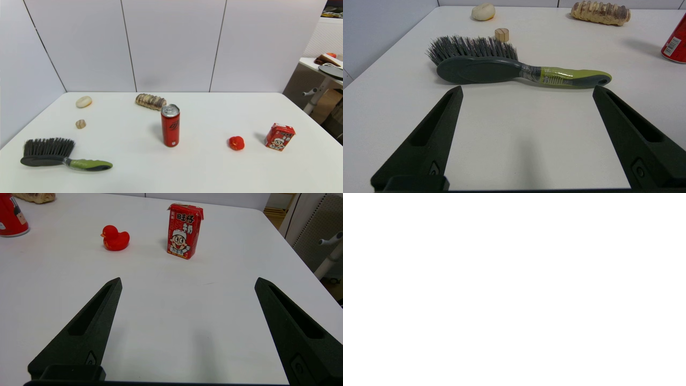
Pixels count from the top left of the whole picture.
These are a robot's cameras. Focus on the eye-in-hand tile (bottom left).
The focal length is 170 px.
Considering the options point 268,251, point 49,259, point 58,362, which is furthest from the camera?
point 268,251

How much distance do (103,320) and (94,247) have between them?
292 mm

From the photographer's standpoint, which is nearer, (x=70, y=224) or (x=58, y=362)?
(x=58, y=362)

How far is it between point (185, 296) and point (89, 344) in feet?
0.629

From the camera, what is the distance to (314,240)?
1.100 m

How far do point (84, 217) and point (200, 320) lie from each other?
0.410 meters

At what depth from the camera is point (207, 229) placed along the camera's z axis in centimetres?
45.0

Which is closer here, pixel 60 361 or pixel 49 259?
pixel 60 361

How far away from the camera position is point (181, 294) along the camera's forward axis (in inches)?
10.39

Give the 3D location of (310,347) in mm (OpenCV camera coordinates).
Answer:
(60, 25, 75)

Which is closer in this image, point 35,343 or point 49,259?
point 35,343

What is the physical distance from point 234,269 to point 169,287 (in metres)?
0.137

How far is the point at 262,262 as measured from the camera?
35.2 centimetres

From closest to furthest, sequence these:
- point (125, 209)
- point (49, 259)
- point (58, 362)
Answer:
point (58, 362)
point (49, 259)
point (125, 209)

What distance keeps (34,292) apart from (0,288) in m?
0.049

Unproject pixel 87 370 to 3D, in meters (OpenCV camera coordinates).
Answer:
(-0.031, 0.029, 0.063)

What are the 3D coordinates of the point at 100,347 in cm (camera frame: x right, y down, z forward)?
(-3.8, 3.0, 9.2)

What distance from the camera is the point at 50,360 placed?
0.221 ft

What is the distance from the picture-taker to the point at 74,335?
0.267ft

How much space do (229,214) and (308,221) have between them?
2.771ft

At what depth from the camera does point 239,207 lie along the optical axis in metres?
0.607

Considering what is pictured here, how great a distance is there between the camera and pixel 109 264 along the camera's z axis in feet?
1.008

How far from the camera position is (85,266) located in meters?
0.298
